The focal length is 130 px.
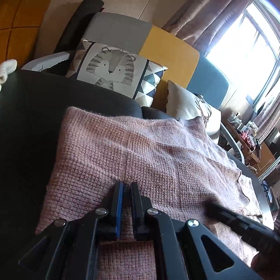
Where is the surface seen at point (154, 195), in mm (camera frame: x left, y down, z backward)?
(-15, 54, -123)

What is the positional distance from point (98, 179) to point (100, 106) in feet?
0.577

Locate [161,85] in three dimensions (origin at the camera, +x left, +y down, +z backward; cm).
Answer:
(-13.6, -33.5, -76.5)

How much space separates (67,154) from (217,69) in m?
1.152

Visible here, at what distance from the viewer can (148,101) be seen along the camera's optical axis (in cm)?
72.3

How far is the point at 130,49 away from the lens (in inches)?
25.88

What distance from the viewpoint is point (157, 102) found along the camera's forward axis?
0.786 meters

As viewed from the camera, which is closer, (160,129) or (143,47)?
(160,129)

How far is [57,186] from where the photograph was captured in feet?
0.276

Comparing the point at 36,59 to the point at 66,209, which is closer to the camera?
the point at 66,209

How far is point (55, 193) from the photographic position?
80 mm

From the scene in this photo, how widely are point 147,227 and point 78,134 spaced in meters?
0.102

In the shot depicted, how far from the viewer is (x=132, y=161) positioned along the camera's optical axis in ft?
0.444

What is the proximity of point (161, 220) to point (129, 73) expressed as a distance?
68.7cm

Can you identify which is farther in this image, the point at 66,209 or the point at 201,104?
the point at 201,104

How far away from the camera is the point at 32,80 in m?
0.205

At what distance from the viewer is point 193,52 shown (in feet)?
2.368
